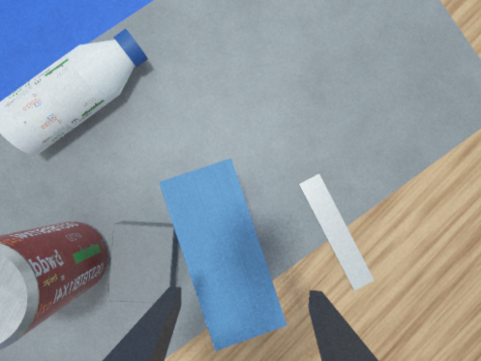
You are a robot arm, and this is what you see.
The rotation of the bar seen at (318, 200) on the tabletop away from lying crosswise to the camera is 63 degrees.
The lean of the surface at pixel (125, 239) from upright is 90 degrees.
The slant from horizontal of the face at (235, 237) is 0 degrees.
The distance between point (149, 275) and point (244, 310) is 10 centimetres.
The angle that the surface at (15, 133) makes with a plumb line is 62 degrees.
